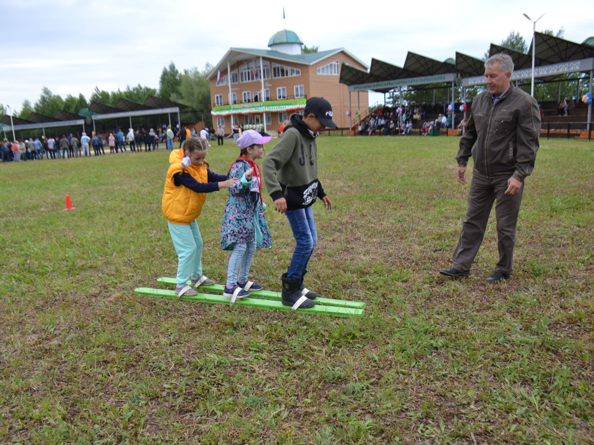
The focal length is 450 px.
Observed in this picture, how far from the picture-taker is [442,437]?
8.32ft

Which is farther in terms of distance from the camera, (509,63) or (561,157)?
(561,157)

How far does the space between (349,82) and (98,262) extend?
124ft

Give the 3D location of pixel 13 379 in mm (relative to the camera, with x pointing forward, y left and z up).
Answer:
(3203, 2087, -1155)

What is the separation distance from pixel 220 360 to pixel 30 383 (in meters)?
1.38

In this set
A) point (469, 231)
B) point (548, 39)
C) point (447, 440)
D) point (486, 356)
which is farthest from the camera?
point (548, 39)

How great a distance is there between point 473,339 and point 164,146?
120ft

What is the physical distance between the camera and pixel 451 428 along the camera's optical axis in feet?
8.53

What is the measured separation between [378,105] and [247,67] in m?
16.1

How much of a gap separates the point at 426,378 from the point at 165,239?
193 inches

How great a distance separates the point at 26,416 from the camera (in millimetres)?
2817

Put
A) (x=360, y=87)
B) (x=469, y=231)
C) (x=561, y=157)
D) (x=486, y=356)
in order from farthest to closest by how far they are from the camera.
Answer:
1. (x=360, y=87)
2. (x=561, y=157)
3. (x=469, y=231)
4. (x=486, y=356)

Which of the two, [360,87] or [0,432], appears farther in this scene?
[360,87]

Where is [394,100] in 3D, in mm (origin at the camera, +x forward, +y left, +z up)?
(46184, -9896, 12415)

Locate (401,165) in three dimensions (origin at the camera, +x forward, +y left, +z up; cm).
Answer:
(1375, -315, 172)

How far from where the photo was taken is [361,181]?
11.2m

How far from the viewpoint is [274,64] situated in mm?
49685

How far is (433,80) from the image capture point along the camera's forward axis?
116 feet

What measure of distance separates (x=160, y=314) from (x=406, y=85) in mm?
37210

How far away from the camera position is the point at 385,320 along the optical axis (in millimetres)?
3878

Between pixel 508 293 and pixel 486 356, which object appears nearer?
pixel 486 356

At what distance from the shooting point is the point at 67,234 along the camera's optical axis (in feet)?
24.5

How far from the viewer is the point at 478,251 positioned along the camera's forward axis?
552 centimetres
